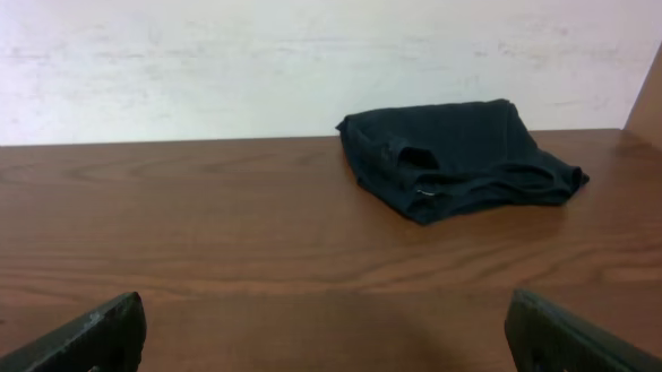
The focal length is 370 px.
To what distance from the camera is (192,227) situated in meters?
0.405

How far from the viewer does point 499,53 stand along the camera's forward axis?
56.6 centimetres

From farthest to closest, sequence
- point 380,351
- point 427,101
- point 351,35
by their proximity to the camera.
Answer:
point 427,101 > point 351,35 > point 380,351

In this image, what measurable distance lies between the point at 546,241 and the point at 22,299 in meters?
0.502

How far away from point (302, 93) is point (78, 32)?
336 millimetres

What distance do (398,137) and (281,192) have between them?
16.2cm

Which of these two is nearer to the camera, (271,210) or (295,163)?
(271,210)

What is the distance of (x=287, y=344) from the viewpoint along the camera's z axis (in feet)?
0.913

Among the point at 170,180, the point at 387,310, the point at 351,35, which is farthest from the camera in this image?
the point at 351,35

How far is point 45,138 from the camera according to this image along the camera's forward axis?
0.597 meters

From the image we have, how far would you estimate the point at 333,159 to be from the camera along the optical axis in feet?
1.791

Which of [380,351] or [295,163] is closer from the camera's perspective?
[380,351]

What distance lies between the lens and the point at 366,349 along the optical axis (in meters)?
0.274

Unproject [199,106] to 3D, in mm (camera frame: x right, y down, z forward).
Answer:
(-211, -127, 584)

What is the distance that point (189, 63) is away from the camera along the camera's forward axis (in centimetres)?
55.0

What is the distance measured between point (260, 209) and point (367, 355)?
22.0 cm

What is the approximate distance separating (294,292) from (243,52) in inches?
15.03

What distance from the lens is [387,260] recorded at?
1.179 ft

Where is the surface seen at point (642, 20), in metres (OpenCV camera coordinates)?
(0.463, -0.246, 0.554)

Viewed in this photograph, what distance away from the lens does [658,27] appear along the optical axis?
55.9 centimetres

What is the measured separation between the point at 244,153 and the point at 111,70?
0.782 feet

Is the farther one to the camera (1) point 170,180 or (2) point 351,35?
(2) point 351,35

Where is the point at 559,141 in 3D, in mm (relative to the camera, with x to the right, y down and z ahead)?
(367, -71, 594)
